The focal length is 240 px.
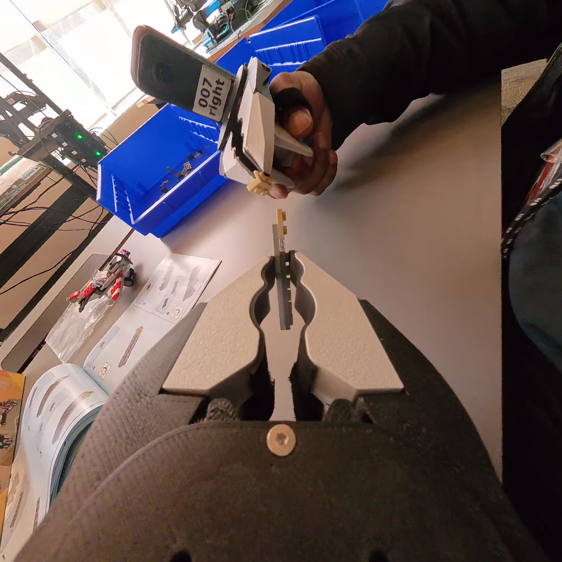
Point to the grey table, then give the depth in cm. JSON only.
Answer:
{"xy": [395, 243], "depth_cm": 21.3}

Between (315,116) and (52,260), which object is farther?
(52,260)

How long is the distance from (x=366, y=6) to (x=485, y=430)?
0.533 meters

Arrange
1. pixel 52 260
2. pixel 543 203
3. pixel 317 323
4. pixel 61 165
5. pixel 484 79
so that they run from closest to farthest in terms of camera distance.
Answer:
1. pixel 317 323
2. pixel 543 203
3. pixel 484 79
4. pixel 61 165
5. pixel 52 260

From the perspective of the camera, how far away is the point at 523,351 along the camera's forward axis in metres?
0.138

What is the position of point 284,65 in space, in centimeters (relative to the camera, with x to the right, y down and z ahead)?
(0.6, -42.6, 46.5)

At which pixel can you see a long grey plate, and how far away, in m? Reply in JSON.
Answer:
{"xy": [282, 291], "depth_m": 0.141}

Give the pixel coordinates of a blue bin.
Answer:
(158,183)

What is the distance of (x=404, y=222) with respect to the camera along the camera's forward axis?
0.221 meters

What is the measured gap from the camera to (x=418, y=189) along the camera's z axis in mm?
234

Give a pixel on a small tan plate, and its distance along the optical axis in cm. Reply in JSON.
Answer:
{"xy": [281, 221], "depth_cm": 13.5}

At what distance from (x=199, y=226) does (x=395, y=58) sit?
0.322 m

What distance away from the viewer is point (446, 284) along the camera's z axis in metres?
0.176

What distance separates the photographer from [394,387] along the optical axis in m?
0.064

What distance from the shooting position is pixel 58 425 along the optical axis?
0.216m

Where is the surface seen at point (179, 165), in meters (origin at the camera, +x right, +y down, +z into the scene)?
(-0.257, -0.293, 0.598)

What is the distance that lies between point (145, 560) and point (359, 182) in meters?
0.310

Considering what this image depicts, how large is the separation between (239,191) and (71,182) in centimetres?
210.6

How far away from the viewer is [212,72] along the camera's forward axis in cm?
21.9

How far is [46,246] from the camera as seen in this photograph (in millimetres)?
1818

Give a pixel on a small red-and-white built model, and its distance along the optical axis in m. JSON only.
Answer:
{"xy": [105, 281], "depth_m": 0.367}

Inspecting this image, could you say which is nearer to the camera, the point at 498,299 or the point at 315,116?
the point at 498,299
